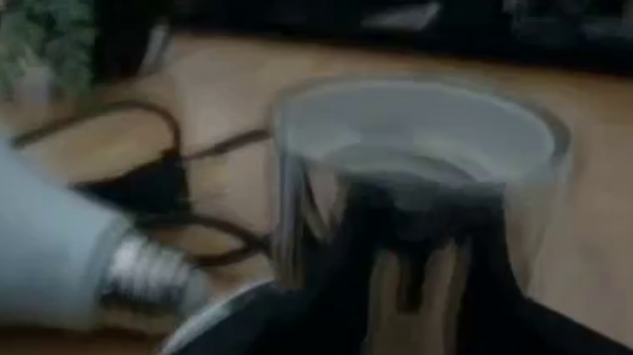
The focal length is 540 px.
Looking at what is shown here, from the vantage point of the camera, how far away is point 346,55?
397 mm

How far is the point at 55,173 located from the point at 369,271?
0.19 metres

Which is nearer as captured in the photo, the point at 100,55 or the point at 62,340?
the point at 62,340

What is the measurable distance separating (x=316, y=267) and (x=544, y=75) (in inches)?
13.15

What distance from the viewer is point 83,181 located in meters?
0.23

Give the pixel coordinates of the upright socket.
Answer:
[426,130]

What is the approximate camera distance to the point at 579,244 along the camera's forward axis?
0.19 m

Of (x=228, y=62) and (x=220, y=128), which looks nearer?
(x=220, y=128)

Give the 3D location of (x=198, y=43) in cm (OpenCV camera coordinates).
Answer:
(-8.9, -10.1, 42.3)

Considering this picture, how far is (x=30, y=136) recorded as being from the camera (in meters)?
0.27

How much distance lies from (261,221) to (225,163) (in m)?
0.05

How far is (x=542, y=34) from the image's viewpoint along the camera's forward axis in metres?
0.38

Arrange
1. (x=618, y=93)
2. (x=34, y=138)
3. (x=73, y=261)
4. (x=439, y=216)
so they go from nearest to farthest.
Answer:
(x=439, y=216) → (x=73, y=261) → (x=34, y=138) → (x=618, y=93)

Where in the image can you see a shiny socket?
[409,233]

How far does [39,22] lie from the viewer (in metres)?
0.30

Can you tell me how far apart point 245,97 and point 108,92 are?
0.269 ft

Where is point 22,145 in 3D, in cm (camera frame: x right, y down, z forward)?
(-13.9, -1.5, 26.1)

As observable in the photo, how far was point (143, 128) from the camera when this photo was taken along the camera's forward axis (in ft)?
0.91

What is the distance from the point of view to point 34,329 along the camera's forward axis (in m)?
0.15
